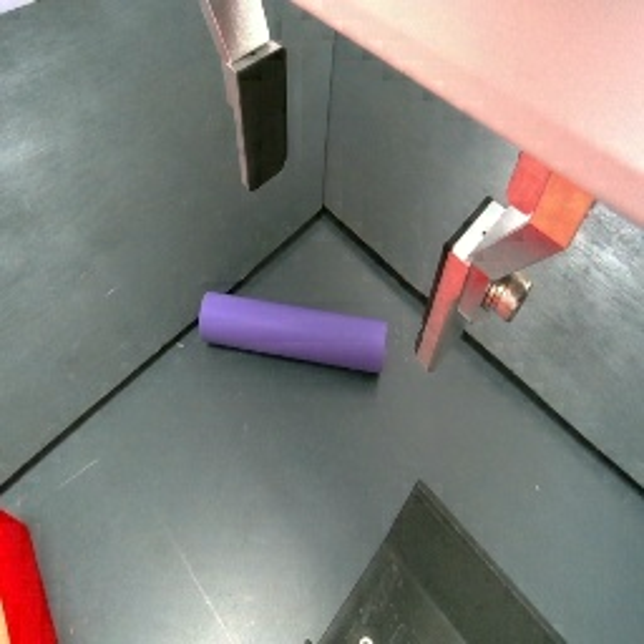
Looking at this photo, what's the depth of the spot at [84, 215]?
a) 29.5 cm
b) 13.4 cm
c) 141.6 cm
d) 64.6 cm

a

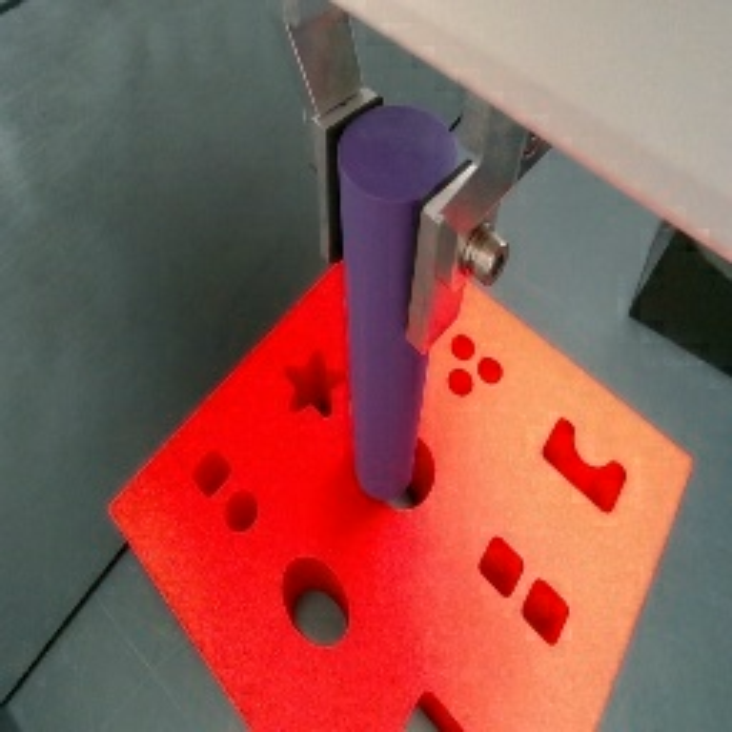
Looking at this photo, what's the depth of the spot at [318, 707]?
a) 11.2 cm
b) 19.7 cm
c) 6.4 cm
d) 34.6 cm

b

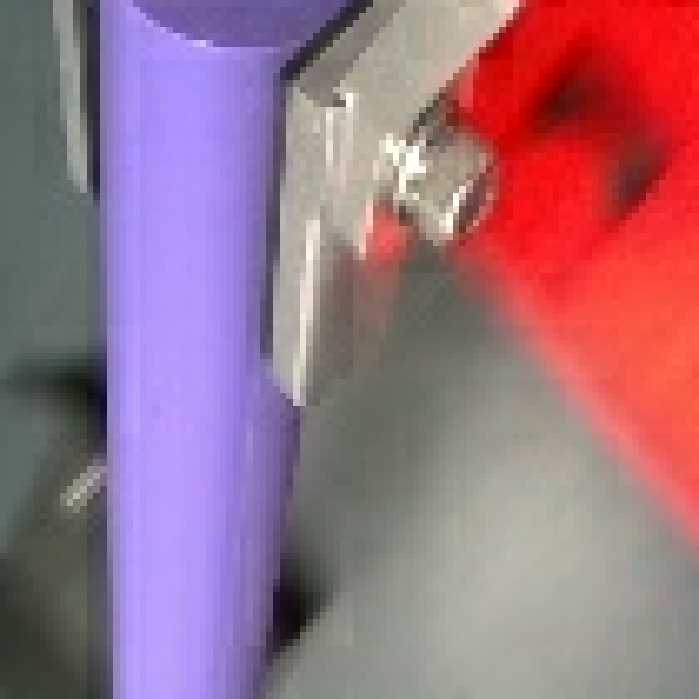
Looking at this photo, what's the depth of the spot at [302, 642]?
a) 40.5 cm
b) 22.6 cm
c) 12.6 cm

a

